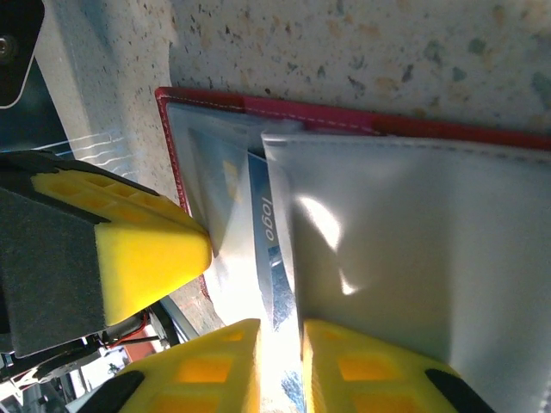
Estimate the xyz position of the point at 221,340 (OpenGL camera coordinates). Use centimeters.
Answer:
(-1.2, -2.9, -7.6)

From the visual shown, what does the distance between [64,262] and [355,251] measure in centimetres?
8.6

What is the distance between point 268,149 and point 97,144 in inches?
11.42

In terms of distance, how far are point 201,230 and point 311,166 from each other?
0.208 feet

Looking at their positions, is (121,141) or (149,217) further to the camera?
(121,141)

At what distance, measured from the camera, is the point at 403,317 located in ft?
0.243

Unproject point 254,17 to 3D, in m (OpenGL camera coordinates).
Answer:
(-0.005, 0.044, -0.076)

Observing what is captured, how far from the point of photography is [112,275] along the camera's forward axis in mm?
104

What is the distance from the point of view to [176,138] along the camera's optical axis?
0.125 m

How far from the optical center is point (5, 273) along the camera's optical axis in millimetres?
102

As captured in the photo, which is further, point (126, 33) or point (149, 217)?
point (126, 33)

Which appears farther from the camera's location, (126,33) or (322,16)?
(126,33)

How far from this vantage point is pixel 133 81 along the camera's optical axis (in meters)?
0.163

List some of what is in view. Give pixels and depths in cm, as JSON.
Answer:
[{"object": "blue-and-white plastic card", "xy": [263, 215], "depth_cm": 9.8}]

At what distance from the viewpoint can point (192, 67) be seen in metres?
0.109

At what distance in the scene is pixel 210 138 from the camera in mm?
105

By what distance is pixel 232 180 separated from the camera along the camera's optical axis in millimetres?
104

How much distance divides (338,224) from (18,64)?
0.133m
